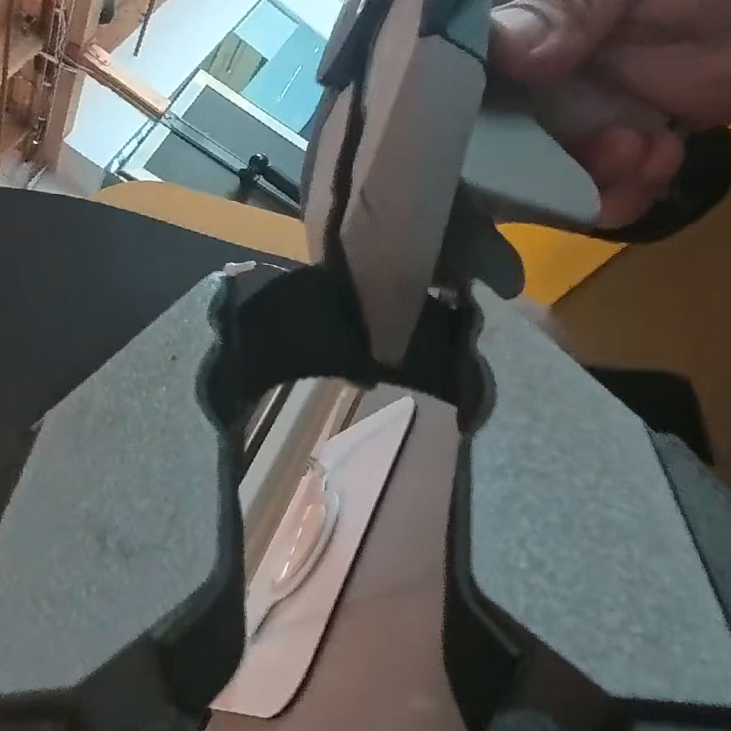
Prompt: Estimate how far from the lens the black strap at pixel (309,340) is. (in m)
Response: Approximately 0.132 m.

Prompt: Estimate how far from the lens the white base plate at pixel (327,536) is. (in m)
Response: Approximately 0.471 m.

Prompt: Estimate how far from the lens point (433,712) is. (in m)
Response: Approximately 0.284 m.

